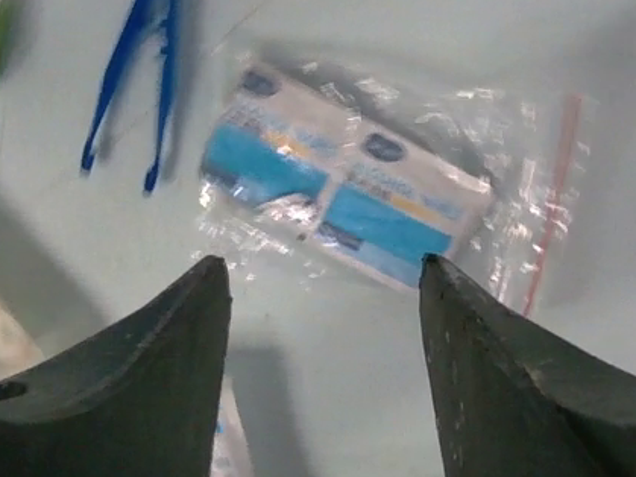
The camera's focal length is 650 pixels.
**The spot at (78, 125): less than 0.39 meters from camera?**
Yes

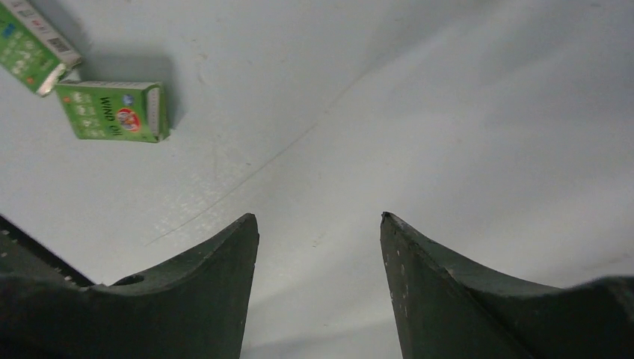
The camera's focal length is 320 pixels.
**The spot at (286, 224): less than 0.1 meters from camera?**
No

